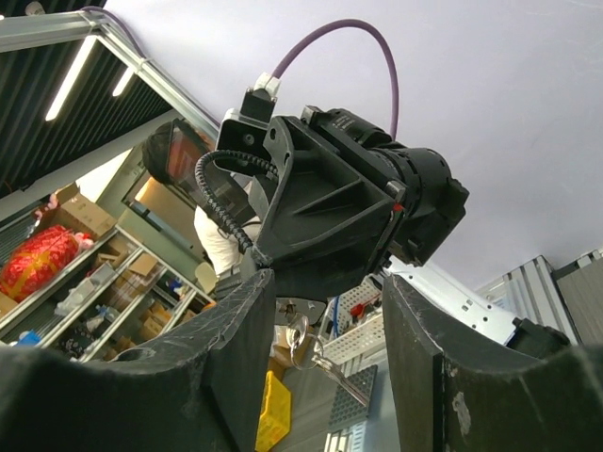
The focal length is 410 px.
Q1. Is the spot at (x=210, y=57) less than 1000 mm out from the lens?
A1. Yes.

Q2. I want to know how far the spot at (x=380, y=331) is from the camera.
A2. Approximately 1018 mm.

Q3. How far off is the spot at (x=300, y=185) from whoever took this picture?
A3. Approximately 226 mm.

Q4. What's the additional depth of the spot at (x=63, y=151) compared with the spot at (x=271, y=141)?
A4. Approximately 3913 mm.

Q5. What's the z-distance of the spot at (x=412, y=170) from the camera?
A5. Approximately 283 mm.

Q6. distance from the spot at (x=412, y=170) to the spot at (x=380, y=331)?
A6. Approximately 806 mm.

Q7. What is the depth value of the spot at (x=497, y=278)?
A7. Approximately 844 mm.

